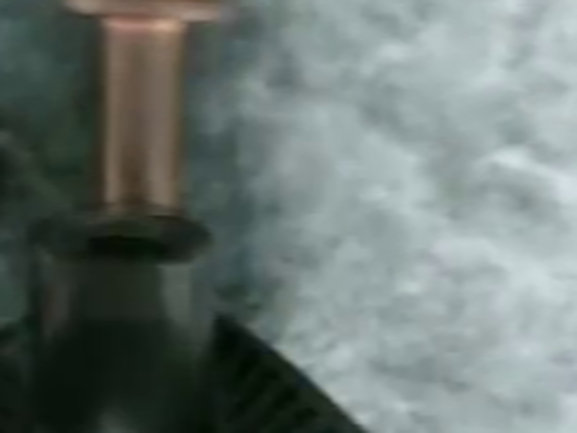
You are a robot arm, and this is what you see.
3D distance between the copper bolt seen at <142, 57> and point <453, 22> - 3.6 cm
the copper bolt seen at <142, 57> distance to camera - 9.5 cm
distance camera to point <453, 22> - 10.9 cm
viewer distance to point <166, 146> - 9.4 cm
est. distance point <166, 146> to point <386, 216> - 3.1 cm
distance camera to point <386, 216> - 11.4 cm
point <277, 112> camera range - 11.1 cm
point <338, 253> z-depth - 11.4 cm
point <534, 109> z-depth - 11.2 cm
